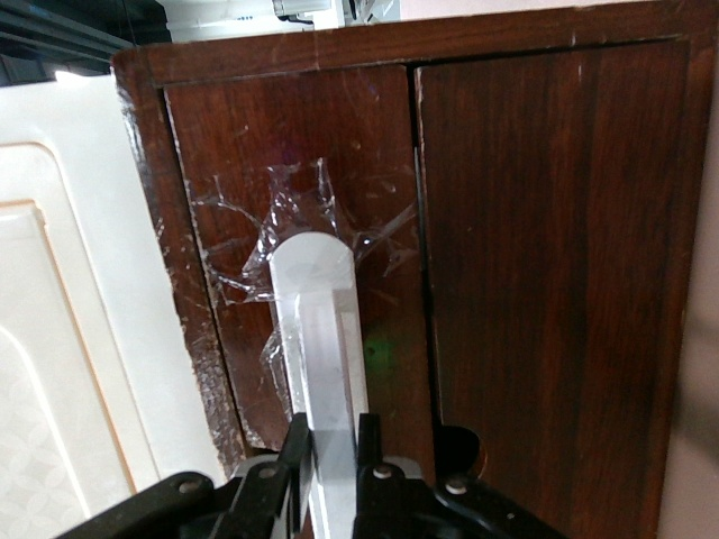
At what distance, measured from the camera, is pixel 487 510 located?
0.325ft

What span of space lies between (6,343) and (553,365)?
0.22 metres

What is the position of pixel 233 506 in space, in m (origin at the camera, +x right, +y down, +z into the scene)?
(-0.029, 0.051, 0.095)

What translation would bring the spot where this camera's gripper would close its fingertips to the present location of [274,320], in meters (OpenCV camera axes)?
(-0.021, -0.035, 0.002)

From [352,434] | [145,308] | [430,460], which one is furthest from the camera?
[430,460]

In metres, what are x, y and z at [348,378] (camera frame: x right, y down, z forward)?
(-0.005, 0.033, 0.141)

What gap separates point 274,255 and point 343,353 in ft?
0.14

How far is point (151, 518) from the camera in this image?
0.307ft

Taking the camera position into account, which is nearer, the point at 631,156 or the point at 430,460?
the point at 631,156

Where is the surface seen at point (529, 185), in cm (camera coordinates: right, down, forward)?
(6.1, -3.3, 15.9)

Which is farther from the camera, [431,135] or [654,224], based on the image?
[654,224]

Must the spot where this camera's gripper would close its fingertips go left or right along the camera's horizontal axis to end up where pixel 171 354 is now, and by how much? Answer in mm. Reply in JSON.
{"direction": "left", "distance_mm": 65}

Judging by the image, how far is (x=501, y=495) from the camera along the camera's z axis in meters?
0.11

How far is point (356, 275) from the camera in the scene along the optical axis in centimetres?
16.3

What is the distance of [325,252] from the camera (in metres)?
0.15

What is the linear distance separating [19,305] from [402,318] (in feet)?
0.48

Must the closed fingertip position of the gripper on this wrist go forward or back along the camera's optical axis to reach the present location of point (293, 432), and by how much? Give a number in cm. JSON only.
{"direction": "back", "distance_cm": 2.4}

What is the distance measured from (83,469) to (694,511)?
0.916ft

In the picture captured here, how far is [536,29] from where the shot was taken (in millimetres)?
145

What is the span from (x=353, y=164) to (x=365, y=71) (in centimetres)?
3.0

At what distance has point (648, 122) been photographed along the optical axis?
0.16m

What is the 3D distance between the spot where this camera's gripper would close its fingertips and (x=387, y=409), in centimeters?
3.0

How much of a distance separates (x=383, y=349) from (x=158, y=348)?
0.09m

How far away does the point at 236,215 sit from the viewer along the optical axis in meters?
0.15

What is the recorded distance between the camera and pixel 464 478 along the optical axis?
0.11 m

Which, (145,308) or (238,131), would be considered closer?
(238,131)

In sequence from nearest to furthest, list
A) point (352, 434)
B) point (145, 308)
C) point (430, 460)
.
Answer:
point (352, 434), point (145, 308), point (430, 460)
